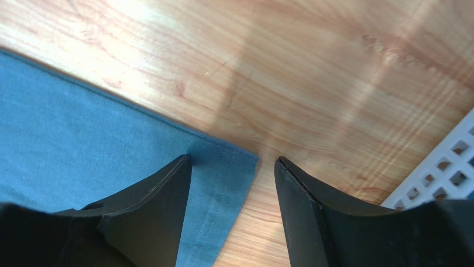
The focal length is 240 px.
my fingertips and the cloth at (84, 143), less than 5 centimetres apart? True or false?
false
